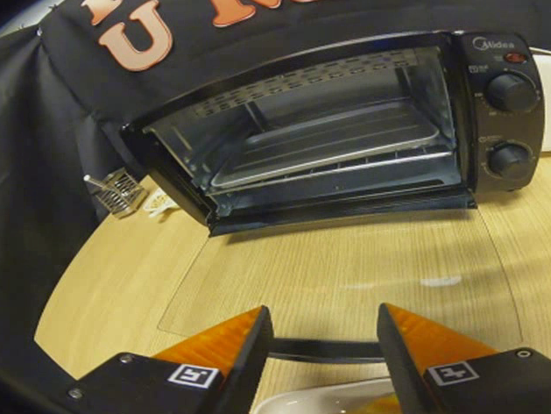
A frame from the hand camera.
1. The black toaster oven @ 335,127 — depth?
About 30.8 cm
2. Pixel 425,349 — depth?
About 8.3 cm
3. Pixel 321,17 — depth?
About 58.2 cm
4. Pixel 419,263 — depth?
About 20.0 cm
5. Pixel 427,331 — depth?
About 9.6 cm
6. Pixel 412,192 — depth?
About 22.1 cm
